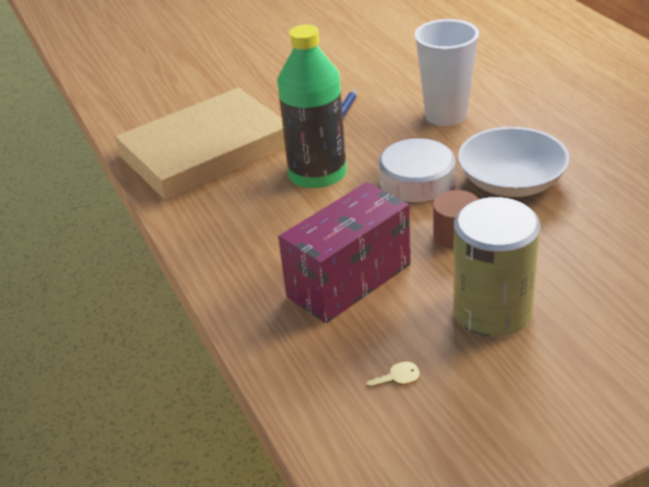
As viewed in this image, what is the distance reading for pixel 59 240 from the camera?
2300 millimetres

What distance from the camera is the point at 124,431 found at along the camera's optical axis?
1797 millimetres

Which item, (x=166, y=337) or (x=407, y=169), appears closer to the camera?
(x=407, y=169)

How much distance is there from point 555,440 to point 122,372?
1.331 m

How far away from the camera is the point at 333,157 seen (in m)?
1.031

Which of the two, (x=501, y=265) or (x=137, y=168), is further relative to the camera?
(x=137, y=168)

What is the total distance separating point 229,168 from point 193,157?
0.046m

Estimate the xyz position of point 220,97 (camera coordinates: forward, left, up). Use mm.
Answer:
(1171, 133, 186)

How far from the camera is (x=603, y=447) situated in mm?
736

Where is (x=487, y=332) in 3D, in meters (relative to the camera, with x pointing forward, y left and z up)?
(0.834, -0.148, -0.081)

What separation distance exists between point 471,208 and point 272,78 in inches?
20.80

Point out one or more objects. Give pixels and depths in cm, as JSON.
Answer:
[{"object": "cup", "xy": [446, 69], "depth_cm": 107.5}, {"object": "key", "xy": [399, 375], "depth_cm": 81.0}, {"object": "box", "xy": [345, 251], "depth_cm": 84.3}, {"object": "bowl", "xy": [513, 160], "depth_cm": 105.4}]

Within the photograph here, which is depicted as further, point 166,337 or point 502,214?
point 166,337

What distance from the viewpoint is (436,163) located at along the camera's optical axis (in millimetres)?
1007

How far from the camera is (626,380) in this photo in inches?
31.06

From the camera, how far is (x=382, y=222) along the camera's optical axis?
0.865 m

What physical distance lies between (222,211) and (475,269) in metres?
0.343

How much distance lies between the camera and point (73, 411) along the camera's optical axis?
1.849 metres
